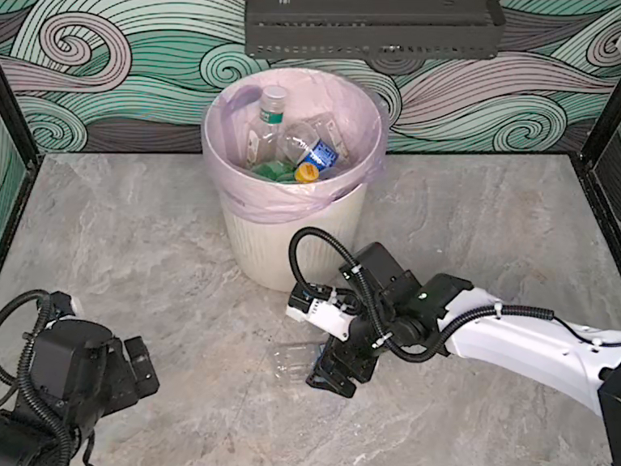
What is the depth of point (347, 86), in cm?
92.9
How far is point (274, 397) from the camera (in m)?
0.900
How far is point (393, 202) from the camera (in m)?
1.160
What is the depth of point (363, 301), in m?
0.719
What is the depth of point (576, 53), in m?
1.095
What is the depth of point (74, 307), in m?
0.666
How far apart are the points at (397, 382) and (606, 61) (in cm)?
71.9
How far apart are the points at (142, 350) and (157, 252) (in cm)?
42.4
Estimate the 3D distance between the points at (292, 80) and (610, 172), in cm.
71.6
